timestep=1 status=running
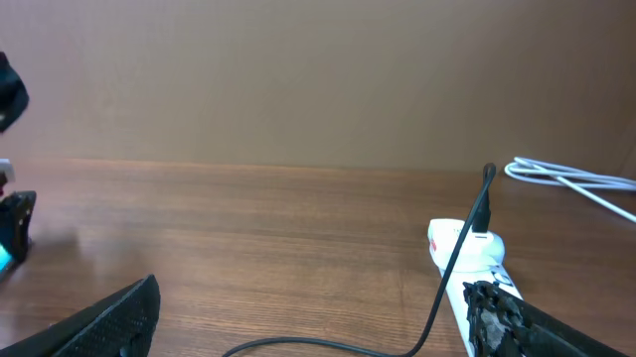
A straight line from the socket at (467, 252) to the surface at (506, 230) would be 0.164 metres long.
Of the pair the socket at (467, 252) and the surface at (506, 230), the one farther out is the surface at (506, 230).
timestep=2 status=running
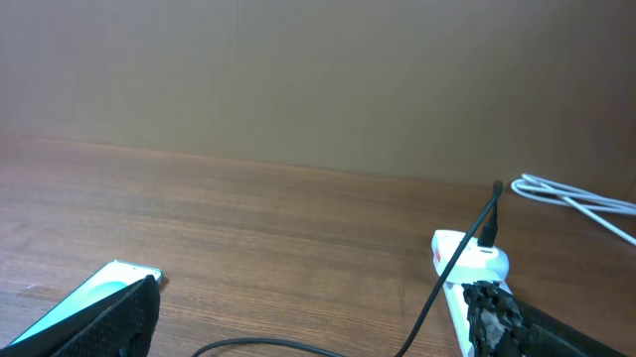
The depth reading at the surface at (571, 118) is 0.553 metres.
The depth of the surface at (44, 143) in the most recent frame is 0.658 metres.
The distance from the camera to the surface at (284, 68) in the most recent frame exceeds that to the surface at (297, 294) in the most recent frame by 0.232 metres.
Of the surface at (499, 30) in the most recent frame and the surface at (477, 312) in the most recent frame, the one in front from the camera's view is the surface at (477, 312) in the most recent frame.
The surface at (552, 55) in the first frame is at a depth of 0.527 metres.
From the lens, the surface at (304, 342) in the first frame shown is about 0.290 metres away.
